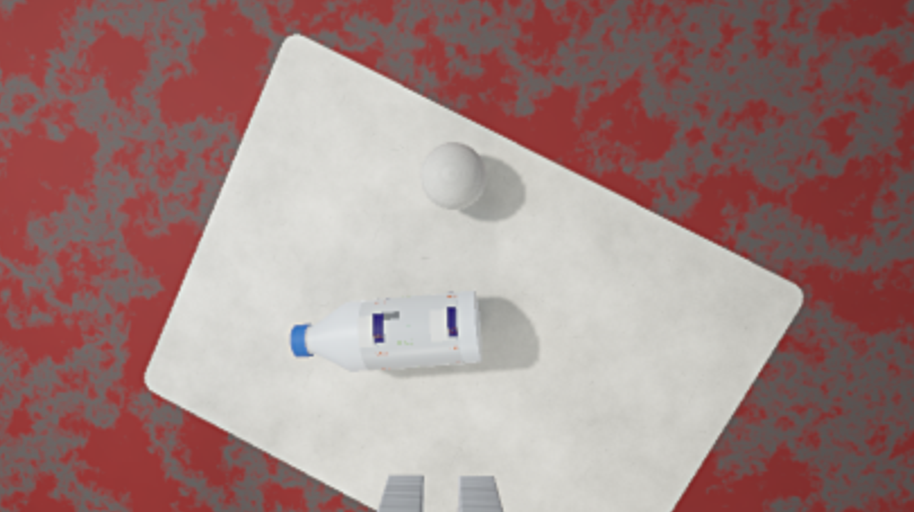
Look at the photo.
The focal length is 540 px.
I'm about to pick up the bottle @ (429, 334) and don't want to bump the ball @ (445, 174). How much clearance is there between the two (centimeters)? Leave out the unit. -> 7.1
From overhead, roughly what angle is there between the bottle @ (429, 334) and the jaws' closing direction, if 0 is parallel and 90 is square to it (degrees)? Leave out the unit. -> 7
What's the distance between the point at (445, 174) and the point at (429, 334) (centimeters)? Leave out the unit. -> 13.1
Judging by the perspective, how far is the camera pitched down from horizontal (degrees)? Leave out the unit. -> 84
